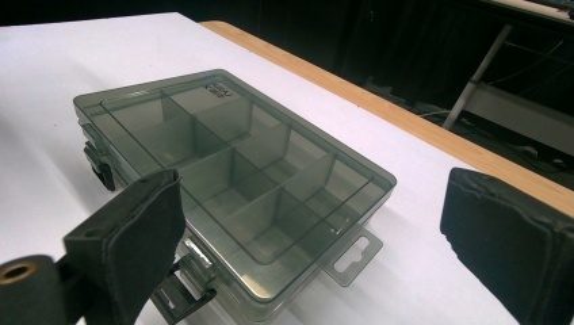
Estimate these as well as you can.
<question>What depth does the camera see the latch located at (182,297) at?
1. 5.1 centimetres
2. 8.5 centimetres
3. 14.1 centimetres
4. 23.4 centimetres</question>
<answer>3. 14.1 centimetres</answer>
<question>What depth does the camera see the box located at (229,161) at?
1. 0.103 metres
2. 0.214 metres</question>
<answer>2. 0.214 metres</answer>
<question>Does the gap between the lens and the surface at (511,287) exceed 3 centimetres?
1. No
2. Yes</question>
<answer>2. Yes</answer>
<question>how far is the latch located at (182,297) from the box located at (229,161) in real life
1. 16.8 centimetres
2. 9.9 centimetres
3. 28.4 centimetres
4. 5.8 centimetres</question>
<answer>2. 9.9 centimetres</answer>
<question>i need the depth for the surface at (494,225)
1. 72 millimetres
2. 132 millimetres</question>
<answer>1. 72 millimetres</answer>
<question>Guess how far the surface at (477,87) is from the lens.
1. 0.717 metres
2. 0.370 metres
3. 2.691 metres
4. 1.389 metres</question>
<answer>4. 1.389 metres</answer>
